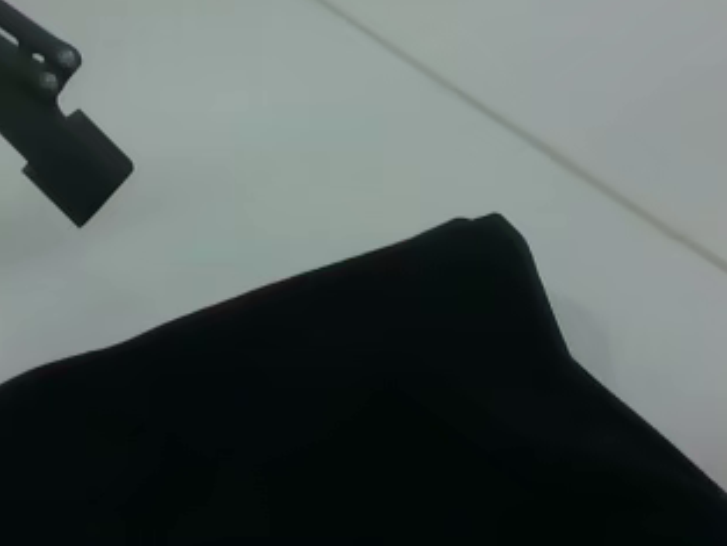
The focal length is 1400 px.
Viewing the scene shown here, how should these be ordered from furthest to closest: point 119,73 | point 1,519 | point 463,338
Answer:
point 119,73, point 463,338, point 1,519

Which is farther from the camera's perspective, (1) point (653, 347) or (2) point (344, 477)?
(1) point (653, 347)

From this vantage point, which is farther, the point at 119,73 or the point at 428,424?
the point at 119,73

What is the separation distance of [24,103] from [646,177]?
0.831 ft

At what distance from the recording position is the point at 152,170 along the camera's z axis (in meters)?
0.476

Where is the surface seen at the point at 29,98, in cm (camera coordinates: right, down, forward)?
(-7.2, -3.8, 29.9)

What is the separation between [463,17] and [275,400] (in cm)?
25.9

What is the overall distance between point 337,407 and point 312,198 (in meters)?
0.115

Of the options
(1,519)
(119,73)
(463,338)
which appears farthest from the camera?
(119,73)

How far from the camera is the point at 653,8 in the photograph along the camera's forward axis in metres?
0.590

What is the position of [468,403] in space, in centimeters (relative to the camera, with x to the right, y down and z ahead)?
(2.8, 3.4, 38.0)

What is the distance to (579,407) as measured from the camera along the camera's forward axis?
38.4 cm

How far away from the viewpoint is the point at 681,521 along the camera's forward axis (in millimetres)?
347

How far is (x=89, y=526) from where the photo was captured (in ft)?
1.098

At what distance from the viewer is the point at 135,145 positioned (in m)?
0.489

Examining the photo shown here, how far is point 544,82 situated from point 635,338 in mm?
149

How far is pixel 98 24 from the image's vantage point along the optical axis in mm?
561

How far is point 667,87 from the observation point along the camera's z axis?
539 mm

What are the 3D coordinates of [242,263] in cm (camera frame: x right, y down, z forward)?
(-3.7, -0.3, 43.7)

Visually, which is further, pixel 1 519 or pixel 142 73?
pixel 142 73

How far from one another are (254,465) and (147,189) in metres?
0.147

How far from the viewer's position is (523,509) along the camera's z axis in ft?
1.145

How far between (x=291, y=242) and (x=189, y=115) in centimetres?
8.7
